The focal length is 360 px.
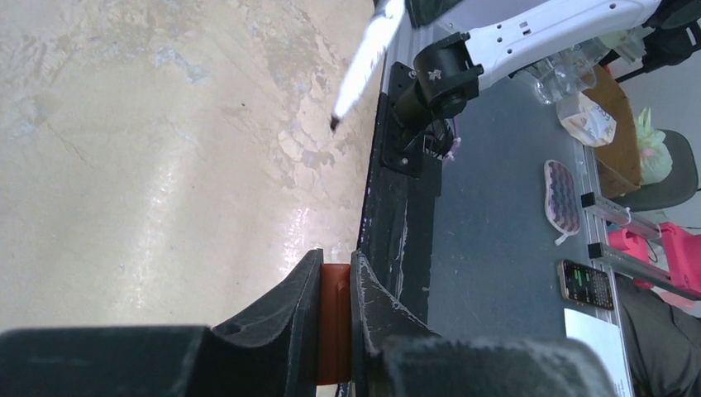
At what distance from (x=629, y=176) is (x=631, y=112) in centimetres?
30.9

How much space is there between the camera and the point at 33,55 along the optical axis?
342 mm

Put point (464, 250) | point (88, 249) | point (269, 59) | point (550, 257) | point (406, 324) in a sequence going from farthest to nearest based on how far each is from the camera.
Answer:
1. point (550, 257)
2. point (464, 250)
3. point (269, 59)
4. point (88, 249)
5. point (406, 324)

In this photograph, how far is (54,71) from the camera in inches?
13.64

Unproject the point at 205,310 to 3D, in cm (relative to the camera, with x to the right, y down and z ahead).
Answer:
(-14.8, 10.7, 34.8)

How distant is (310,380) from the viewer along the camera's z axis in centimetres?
10.1

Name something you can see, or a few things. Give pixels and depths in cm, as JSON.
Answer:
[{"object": "small red cap", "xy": [335, 322], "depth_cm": 11.8}]

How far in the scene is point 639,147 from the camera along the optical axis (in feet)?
4.01

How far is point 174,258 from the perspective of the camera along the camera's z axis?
1.144 ft

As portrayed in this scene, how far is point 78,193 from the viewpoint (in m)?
0.33

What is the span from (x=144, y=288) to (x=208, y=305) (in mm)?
60

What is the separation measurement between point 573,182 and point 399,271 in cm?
48.8

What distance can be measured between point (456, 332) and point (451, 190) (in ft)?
0.70

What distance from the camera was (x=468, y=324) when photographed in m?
0.50

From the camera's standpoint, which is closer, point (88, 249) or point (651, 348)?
point (88, 249)

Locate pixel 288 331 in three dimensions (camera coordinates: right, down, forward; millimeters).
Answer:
(-14, 27, 73)

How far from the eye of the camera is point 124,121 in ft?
1.19

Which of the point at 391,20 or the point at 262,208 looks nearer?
the point at 391,20
